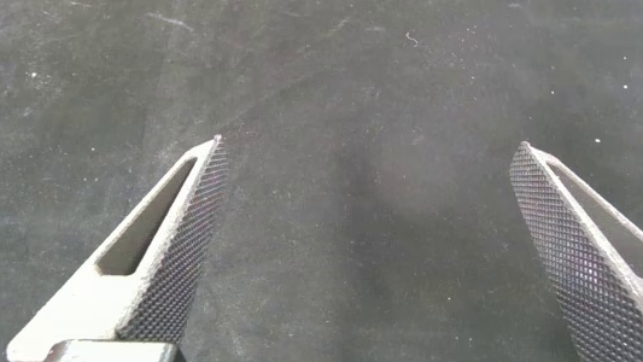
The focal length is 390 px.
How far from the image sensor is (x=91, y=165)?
0.218m

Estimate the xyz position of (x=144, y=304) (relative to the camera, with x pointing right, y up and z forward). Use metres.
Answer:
(-0.035, -0.025, 0.080)

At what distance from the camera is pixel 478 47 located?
240 mm

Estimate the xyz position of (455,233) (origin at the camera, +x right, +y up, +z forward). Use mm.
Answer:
(70, -27, 201)

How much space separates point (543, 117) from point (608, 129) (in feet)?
0.126

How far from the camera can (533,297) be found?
0.622ft

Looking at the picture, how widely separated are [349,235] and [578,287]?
121 millimetres

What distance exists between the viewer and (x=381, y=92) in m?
0.230

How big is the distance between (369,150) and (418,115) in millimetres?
37

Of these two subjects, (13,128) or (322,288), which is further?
(13,128)

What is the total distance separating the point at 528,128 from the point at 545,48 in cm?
6.1

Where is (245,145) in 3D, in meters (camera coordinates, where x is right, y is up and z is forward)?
(-0.042, 0.020, 0.220)

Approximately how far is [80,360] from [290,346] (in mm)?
130

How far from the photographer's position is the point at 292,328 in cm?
18.8

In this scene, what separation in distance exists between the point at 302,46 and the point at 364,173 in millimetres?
92

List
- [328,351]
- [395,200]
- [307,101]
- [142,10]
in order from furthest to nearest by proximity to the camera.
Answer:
[142,10] > [307,101] > [395,200] > [328,351]

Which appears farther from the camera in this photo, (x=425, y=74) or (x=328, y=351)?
(x=425, y=74)

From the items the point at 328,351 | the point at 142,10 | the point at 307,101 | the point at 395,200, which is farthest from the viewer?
the point at 142,10

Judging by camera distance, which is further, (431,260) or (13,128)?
(13,128)

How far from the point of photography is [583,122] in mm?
221

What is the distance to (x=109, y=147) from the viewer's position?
221mm

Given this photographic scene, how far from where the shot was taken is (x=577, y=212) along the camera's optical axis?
0.304 ft

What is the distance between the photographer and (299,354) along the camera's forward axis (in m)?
0.184
